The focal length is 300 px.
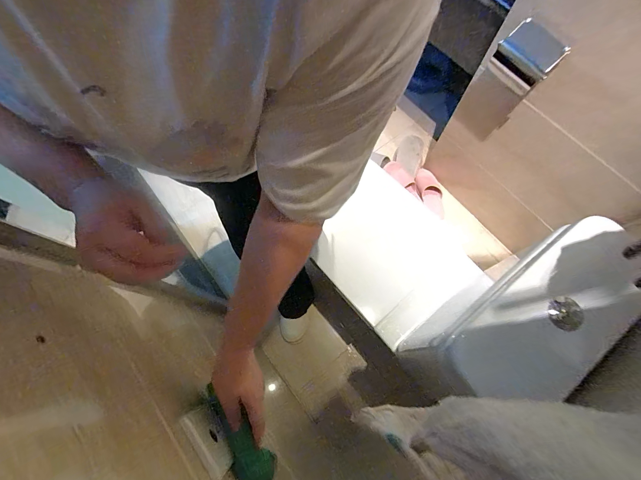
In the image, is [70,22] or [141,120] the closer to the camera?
[70,22]

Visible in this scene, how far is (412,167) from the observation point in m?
1.251

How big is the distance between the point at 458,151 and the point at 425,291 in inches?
22.22

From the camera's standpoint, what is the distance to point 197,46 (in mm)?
190

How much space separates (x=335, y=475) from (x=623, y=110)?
3.847 ft

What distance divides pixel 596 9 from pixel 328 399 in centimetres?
129.3

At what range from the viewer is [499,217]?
1194mm

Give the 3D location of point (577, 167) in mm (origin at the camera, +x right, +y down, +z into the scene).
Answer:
(648, -182, 768)

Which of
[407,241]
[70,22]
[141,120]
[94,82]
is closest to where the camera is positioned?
[70,22]

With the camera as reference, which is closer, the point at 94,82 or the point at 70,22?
the point at 70,22

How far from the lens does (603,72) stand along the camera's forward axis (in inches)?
23.18

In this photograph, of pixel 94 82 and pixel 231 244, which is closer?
pixel 94 82

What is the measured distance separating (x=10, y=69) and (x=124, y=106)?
7.3 cm

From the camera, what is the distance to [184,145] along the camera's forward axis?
0.891 ft

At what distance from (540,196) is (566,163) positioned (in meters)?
0.205

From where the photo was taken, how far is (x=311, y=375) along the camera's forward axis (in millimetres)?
1138

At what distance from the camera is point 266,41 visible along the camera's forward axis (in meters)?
0.175

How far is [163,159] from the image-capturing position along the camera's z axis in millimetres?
295

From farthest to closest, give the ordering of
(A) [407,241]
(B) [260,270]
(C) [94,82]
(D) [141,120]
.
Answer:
(A) [407,241] → (B) [260,270] → (D) [141,120] → (C) [94,82]

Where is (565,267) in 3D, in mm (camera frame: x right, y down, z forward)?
(500, 57, 622)

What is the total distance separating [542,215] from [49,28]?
120.3 centimetres

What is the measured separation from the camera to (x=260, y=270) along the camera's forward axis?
16.33 inches

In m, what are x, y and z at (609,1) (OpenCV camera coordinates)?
(0.602, -0.497, 0.633)
